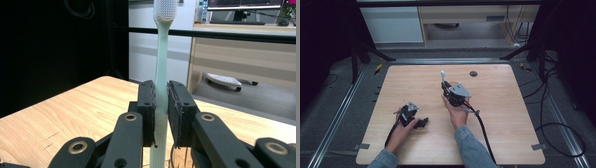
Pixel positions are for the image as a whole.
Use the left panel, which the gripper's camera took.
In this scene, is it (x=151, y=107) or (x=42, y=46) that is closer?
(x=151, y=107)

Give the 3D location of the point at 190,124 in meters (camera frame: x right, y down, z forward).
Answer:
(0.023, 0.021, 0.078)

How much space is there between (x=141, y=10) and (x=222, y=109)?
4.759 ft

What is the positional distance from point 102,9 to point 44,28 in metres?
0.51

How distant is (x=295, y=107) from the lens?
1.54 m

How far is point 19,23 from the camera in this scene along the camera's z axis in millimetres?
1039

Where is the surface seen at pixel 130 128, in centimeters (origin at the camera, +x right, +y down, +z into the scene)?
(-0.7, 1.9, 6.5)

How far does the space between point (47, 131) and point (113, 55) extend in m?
1.30

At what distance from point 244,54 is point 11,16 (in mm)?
1729

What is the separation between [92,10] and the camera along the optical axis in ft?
4.73

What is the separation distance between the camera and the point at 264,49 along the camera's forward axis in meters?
1.16

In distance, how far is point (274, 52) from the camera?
112.9 cm

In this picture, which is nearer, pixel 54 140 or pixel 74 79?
pixel 54 140

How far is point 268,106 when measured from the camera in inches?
60.63

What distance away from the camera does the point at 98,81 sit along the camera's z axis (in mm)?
529

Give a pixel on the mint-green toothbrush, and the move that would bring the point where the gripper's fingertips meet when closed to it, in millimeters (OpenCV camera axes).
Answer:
[161, 80], offset (0, -11, -11)

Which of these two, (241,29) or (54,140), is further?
(241,29)

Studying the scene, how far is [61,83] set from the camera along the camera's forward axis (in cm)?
140.0
